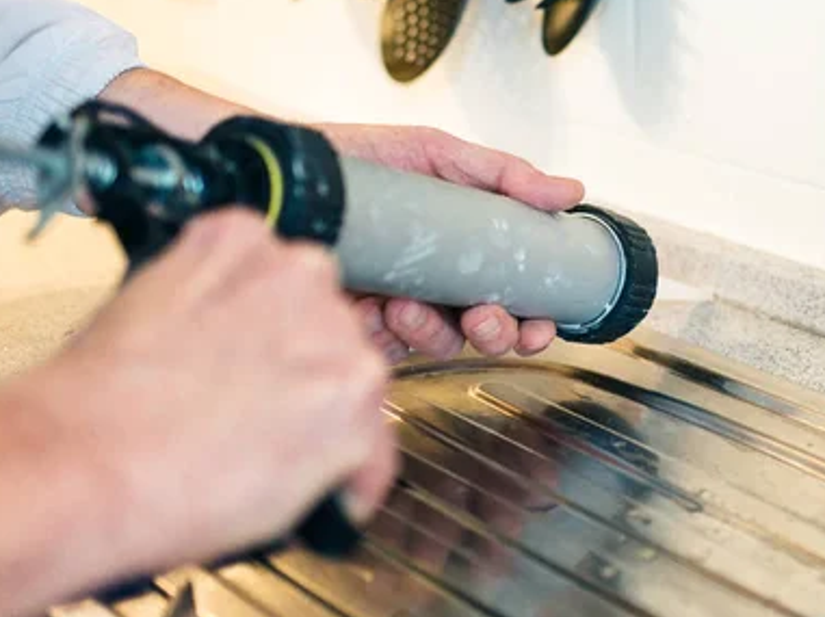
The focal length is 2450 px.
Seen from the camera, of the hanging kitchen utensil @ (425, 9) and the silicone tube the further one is the hanging kitchen utensil.
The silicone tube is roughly 0.06 m across.
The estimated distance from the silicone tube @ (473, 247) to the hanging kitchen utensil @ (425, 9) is 0.49 m.
